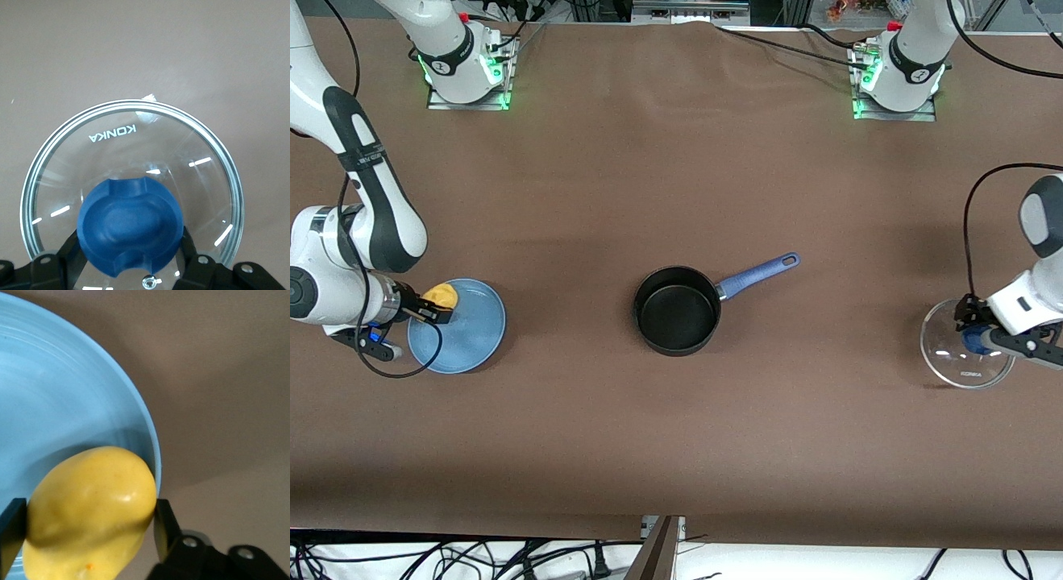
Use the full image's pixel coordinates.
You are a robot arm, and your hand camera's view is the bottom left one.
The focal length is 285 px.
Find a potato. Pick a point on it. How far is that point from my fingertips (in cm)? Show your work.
Where the fingertips would meet: pixel (92, 510), depth ≈ 16.4 cm
Potato: pixel (90, 512), depth ≈ 13.2 cm
Forward = object depth - fingertip depth = 13.2 - 16.4 = -3.2 cm
Right of the fingertips ≈ 0.1 cm
Down from the fingertips ≈ -1.1 cm
Distance = √(forward² + right² + down²) = √((-3.2)² + 0.1² + (-1.1)²) = 3.4 cm
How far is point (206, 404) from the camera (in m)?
0.168
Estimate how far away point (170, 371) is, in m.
0.160
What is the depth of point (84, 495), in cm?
13.4
